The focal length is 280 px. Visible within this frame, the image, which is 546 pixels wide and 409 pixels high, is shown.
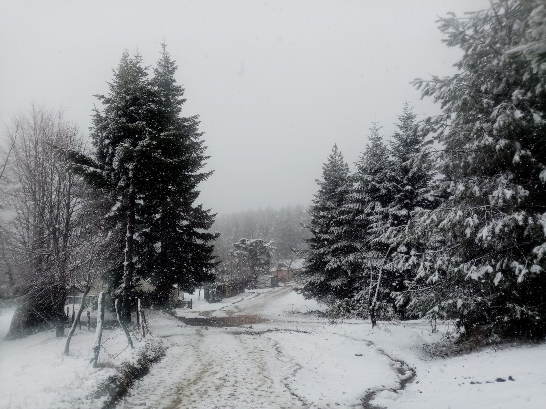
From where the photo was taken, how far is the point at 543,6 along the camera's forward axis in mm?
5230

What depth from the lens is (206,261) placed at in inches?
716

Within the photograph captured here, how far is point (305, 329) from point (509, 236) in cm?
1191

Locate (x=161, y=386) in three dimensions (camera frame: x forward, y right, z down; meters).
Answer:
(7.50, -2.93, 4.80)

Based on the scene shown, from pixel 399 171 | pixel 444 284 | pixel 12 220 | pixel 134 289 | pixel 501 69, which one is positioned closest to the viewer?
pixel 501 69

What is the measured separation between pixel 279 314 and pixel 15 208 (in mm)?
19599

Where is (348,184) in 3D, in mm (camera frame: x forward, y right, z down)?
(24344, 6492, -1678)

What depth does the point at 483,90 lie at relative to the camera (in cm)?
858

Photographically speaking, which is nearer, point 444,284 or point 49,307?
point 444,284

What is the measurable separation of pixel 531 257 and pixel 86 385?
35.9ft

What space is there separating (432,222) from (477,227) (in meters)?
1.21

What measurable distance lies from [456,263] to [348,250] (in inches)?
546

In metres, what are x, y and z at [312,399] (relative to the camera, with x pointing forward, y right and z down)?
(6.83, 0.94, 4.70)

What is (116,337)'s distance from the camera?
486 inches

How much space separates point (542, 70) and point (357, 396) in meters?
8.52

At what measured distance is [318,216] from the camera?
965 inches

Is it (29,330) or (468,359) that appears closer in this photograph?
(468,359)

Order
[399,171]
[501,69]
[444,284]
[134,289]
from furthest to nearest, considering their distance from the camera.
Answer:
[399,171] → [134,289] → [444,284] → [501,69]

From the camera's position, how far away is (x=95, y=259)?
9781 millimetres

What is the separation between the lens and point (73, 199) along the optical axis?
14.2 meters

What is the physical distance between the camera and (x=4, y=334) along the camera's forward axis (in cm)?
1441

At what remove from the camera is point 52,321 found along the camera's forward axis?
14883 millimetres
